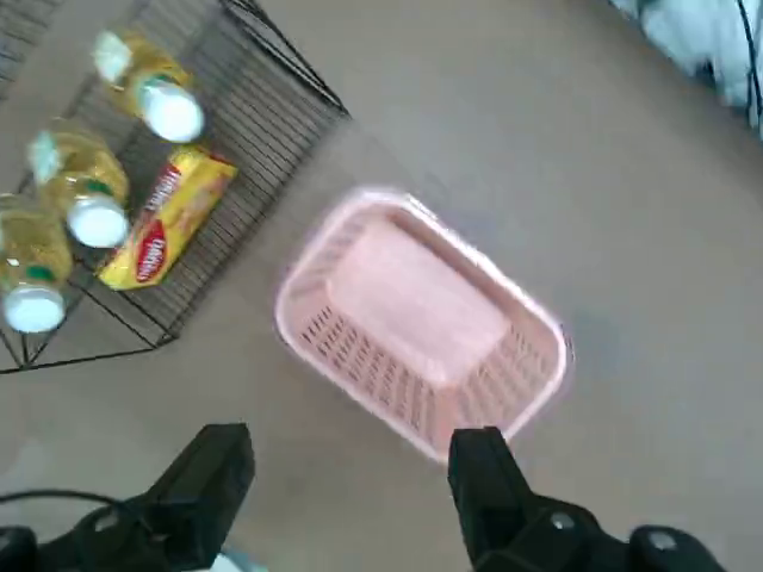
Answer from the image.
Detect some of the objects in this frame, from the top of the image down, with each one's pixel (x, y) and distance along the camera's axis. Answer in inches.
bottle with white cap: [144, 80], 14.7 in
black wire rack: [267, 110], 23.9 in
bottle with white cap: [75, 173], 15.8 in
yellow snack package: [193, 179], 21.4 in
bottle with white cap: [36, 263], 16.4 in
pink plastic basket: [419, 327], 25.0 in

